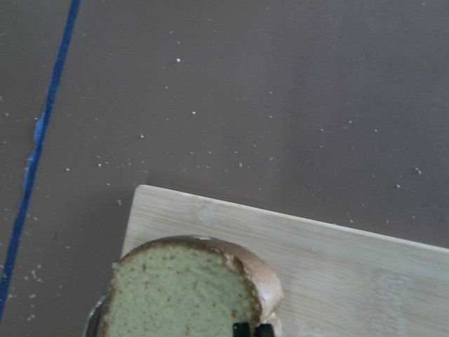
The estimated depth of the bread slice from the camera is 6.4in.
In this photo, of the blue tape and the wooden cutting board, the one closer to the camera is the wooden cutting board.
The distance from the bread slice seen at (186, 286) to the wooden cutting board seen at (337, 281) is 3.3in.
